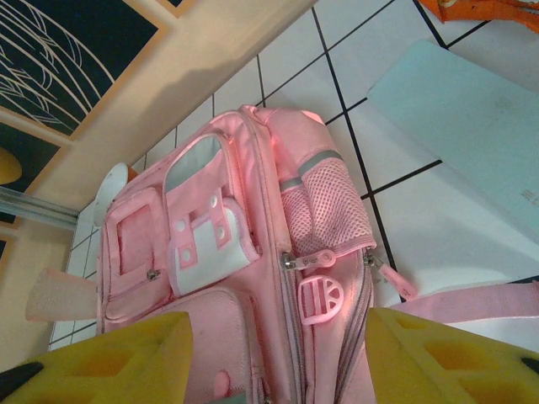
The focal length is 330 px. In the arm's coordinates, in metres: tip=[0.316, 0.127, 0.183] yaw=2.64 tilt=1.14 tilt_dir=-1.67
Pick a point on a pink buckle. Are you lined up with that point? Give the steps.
Pink buckle: pixel (321, 295)
Spot straight below the gripper: (459, 362)
Offset right in the image ≈ -0.070 m
Offset up in the image ≈ 0.047 m
Image right, in the arm's axes = (cos(yaw), sin(yaw)) = (cos(2.64), sin(2.64)) = (-0.877, 0.481)
Image up, in the arm's axes = (-sin(yaw), cos(yaw)) = (-0.481, -0.877)
Move = offset right × image right + offset up × image up = -0.070 × (-0.877, 0.481) + 0.047 × (-0.481, -0.877) = (0.039, -0.075) m
Goal = tip + move = (0.316, 0.127) + (0.039, -0.075) = (0.355, 0.052) m
Distance to move = √(0.039² + (-0.075)²) = 0.085 m
Lined up (within 0.02 m)? 0.085 ≥ 0.02, so no
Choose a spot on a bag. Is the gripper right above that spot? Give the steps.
Bag: pixel (205, 235)
Spot straight below the gripper: (459, 362)
Offset right in the image ≈ -0.183 m
Offset up in the image ≈ 0.124 m
Image right, in the arm's axes = (cos(yaw), sin(yaw)) = (cos(2.64), sin(2.64)) = (-0.877, 0.481)
Image up, in the arm's axes = (-sin(yaw), cos(yaw)) = (-0.481, -0.877)
Move = offset right × image right + offset up × image up = -0.183 × (-0.877, 0.481) + 0.124 × (-0.481, -0.877) = (0.101, -0.197) m
Goal = tip + move = (0.316, 0.127) + (0.101, -0.197) = (0.417, -0.070) m
Distance to move = √(0.101² + (-0.197)²) = 0.221 m
Lined up (within 0.02 m)? 0.221 ≥ 0.02, so no
